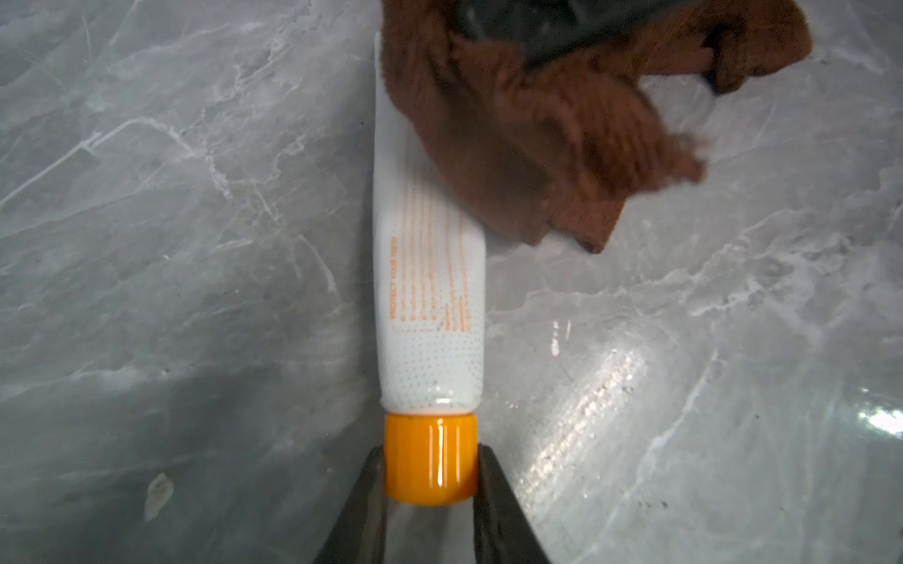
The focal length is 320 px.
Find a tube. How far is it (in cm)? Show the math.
Pixel: (428, 236)
Edge pixels: (374, 270), (485, 270)
Apparent size = 485 − 374 = 111 px
Actual size ≈ 4.0 cm
Depth = focal length × actual size ÷ apparent size = 320 × 4.0 ÷ 111 = 11.5 cm
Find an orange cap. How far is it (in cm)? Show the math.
Pixel: (431, 443)
Edge pixels: (385, 459), (477, 459)
Apparent size = 477 − 385 = 92 px
Actual size ≈ 2.6 cm
Depth = focal length × actual size ÷ apparent size = 320 × 2.6 ÷ 92 = 9.0 cm
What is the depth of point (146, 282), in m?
0.123
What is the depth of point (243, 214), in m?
0.130
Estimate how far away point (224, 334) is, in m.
0.119
